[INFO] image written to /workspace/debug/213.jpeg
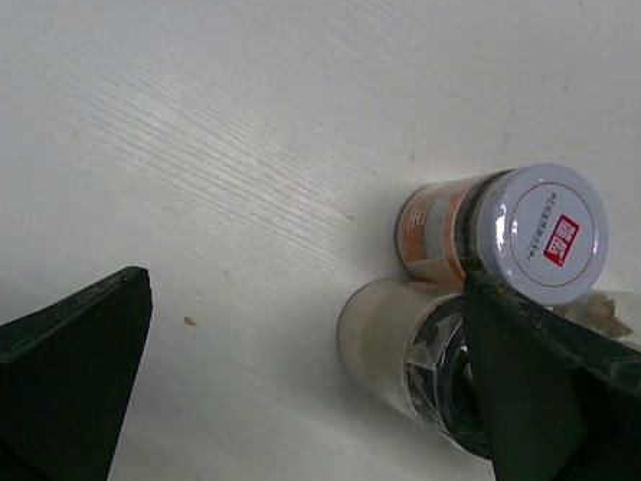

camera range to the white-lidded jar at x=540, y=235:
24 cm
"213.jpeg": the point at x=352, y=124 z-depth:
31 cm
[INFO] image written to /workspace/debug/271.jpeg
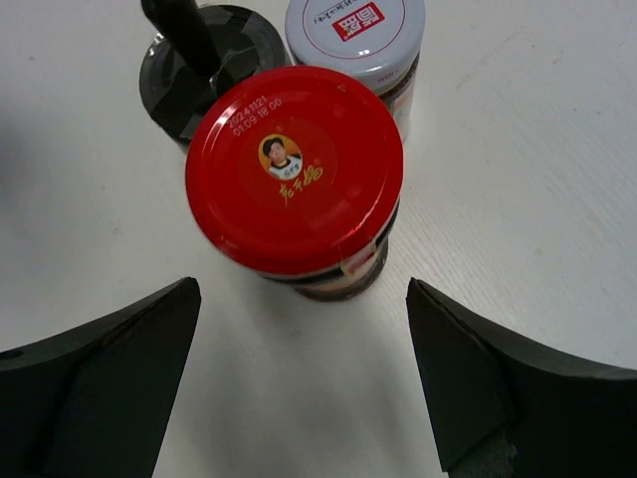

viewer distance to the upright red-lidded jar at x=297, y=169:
11 cm
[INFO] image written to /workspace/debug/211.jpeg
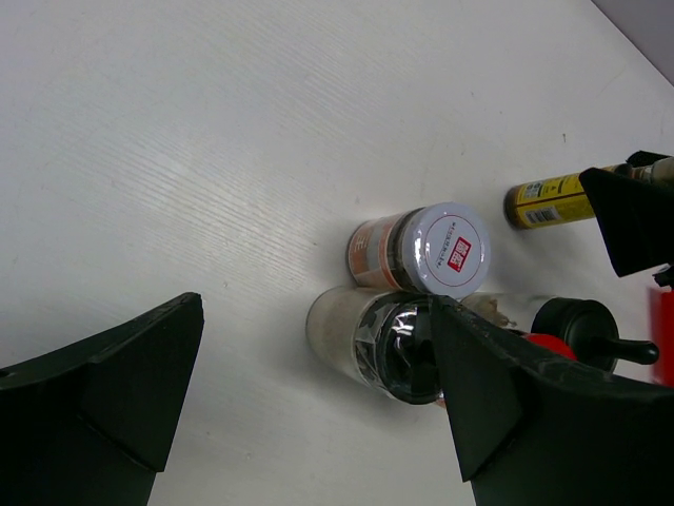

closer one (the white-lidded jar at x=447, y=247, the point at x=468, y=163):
The white-lidded jar at x=447, y=247
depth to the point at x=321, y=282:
32 cm
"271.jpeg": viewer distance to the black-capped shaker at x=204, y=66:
15 cm
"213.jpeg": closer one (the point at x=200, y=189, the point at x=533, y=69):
The point at x=200, y=189
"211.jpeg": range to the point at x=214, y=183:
29 cm
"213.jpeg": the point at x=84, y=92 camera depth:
27 cm
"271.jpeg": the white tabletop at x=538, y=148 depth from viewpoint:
24 cm
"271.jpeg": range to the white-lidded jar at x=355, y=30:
16 cm
